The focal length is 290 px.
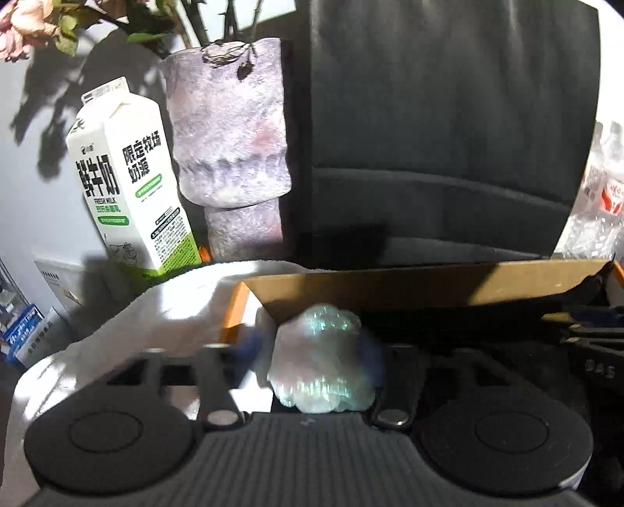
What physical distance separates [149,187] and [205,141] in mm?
70

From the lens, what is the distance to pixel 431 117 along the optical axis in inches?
7.56

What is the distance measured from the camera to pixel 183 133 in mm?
223

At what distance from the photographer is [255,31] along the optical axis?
0.794 ft

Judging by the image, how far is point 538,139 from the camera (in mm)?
170

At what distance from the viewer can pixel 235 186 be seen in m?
0.25

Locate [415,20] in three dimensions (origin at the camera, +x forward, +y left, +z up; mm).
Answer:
(149, -78, 178)

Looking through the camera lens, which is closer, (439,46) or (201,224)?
(439,46)

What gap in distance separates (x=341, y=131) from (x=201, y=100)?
11.5cm

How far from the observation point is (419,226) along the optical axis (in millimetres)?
248

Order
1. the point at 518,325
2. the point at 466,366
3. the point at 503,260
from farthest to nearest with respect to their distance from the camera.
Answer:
the point at 503,260 > the point at 518,325 > the point at 466,366

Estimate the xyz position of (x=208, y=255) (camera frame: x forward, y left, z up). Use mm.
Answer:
(336, 122, 7)

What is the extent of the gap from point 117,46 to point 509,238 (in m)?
0.55

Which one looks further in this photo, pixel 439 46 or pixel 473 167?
pixel 473 167

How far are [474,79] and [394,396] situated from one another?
0.23m

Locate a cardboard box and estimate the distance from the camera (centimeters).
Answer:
(390, 289), 18.9 centimeters

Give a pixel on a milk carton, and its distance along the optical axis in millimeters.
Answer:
[133, 187], 215 millimeters

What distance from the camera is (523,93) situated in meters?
0.15

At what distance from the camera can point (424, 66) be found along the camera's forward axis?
170 mm
